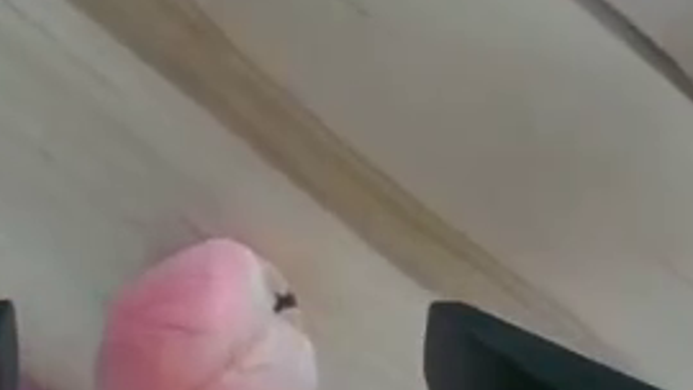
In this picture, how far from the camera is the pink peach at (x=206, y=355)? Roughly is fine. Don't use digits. four inches
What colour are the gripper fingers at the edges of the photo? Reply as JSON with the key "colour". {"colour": "black"}
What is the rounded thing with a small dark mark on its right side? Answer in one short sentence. It looks like a pink peach, possibly a toy one.
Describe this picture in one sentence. A rounded pink object with a small dark mark sits on a pale wood-grain surface, with dark gripper fingers showing at the lower edges.
